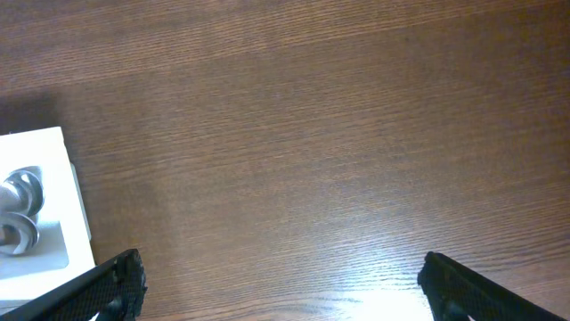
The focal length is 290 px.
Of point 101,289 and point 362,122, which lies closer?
point 101,289

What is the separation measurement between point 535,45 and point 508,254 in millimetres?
222

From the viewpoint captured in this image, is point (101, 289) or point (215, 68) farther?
point (215, 68)

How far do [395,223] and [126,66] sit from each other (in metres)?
0.315

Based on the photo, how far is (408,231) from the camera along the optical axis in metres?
0.302

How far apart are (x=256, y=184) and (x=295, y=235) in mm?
66

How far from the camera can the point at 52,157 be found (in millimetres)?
235

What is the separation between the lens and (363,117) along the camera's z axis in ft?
0.967

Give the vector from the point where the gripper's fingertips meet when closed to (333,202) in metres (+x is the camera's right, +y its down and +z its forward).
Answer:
(0.053, 0.010, 0.202)

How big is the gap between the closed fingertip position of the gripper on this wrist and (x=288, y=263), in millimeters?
215

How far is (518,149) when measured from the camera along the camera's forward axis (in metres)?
0.303

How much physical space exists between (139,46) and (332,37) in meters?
0.192

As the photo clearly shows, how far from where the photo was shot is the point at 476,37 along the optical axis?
29.7cm

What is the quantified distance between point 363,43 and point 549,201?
261 mm

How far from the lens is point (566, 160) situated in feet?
1.004

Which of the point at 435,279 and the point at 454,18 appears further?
the point at 454,18

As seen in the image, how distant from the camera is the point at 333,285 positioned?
30.1 cm

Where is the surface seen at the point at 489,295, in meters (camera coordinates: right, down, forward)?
(0.048, 0.031, 0.066)

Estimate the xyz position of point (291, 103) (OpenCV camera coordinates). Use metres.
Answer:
(0.009, -0.056, 0.291)

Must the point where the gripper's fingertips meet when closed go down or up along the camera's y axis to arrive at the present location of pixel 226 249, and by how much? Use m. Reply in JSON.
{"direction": "down", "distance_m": 0.057}

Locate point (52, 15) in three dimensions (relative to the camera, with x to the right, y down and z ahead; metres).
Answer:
(-0.223, -0.139, 0.277)

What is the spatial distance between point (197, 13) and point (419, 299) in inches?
14.67

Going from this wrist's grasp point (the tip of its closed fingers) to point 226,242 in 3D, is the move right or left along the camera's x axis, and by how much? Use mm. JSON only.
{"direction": "left", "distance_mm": 57}

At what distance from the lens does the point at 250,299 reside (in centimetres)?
29.7

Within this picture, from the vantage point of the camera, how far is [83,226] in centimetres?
24.2
